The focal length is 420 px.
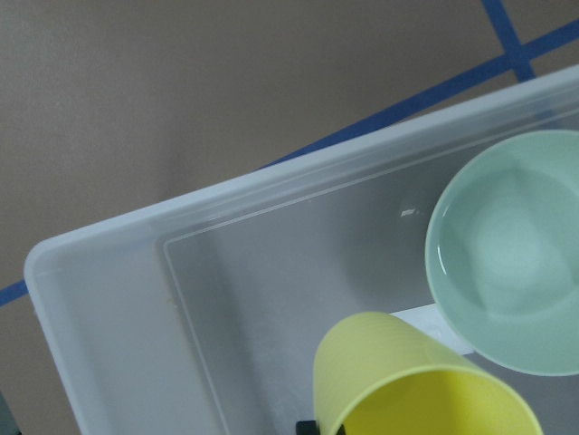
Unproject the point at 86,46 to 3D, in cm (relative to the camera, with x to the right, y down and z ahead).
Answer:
(-12.9, -10.9, 26.5)

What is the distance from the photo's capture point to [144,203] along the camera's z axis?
27.0 cm

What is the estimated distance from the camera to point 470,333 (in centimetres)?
22.2

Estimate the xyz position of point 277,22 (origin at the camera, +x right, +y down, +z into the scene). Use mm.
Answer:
(-8, -119, 253)

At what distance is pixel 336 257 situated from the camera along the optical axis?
10.18 inches

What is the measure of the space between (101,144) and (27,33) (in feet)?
0.282

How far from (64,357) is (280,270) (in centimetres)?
12.5

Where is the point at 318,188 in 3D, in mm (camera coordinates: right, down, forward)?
(18, -19, 256)

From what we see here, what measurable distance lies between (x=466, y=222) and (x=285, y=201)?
0.354 feet

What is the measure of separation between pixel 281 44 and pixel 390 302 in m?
0.169

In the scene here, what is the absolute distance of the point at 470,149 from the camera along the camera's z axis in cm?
24.7

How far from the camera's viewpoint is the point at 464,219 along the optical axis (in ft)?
0.812

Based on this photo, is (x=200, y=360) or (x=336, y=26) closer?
(x=336, y=26)

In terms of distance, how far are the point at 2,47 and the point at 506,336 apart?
1.166 feet

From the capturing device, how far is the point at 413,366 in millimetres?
145

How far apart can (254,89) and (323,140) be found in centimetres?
5.2

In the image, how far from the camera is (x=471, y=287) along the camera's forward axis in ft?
0.820

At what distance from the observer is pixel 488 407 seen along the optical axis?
175 millimetres

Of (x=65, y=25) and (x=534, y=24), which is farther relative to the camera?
(x=65, y=25)

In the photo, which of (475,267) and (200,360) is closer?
(475,267)

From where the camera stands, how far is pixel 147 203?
0.269 metres
